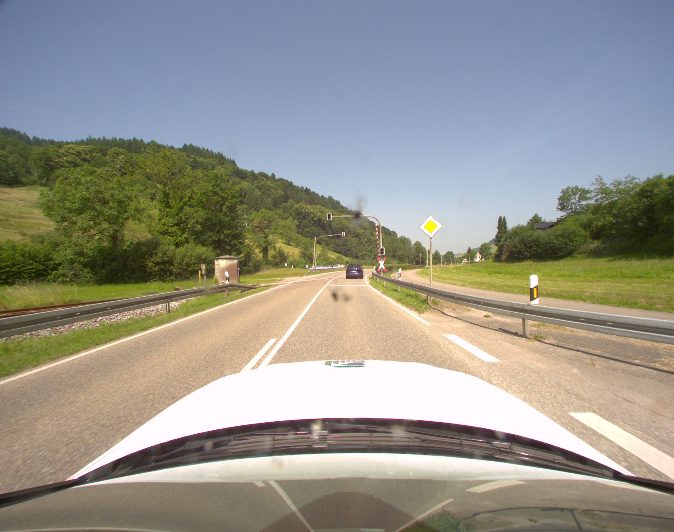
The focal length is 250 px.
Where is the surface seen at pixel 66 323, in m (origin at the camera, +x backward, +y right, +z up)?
(-4.93, -5.39, -1.13)

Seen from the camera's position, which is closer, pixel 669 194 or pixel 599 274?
pixel 599 274

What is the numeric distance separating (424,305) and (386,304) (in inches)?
59.1

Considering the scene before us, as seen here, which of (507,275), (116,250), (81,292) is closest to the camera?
(507,275)

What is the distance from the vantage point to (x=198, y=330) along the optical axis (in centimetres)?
603

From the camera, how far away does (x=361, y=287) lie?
17565 millimetres

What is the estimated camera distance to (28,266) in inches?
945

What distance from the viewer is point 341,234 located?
39.1m

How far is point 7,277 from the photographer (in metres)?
22.9

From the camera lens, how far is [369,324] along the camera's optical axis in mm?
6448

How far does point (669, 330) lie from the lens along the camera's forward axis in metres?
3.36

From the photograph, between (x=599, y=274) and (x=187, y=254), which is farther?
(x=187, y=254)

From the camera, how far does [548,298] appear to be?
30.9 feet

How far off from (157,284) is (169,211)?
1326 centimetres

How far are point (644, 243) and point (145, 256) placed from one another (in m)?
81.0

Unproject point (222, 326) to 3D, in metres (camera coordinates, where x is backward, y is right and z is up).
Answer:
(-6.19, -2.92, -1.51)

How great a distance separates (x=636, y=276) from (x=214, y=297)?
739 inches

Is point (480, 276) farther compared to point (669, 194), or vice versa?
point (669, 194)

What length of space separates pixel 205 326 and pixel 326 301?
200 inches

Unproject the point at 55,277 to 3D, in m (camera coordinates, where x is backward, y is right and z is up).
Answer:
(-25.46, -28.90, -1.27)

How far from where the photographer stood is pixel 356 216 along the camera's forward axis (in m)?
22.9

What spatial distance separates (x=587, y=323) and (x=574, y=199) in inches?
3916

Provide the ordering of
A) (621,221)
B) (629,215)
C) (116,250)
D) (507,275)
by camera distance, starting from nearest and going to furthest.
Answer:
(507,275), (116,250), (629,215), (621,221)
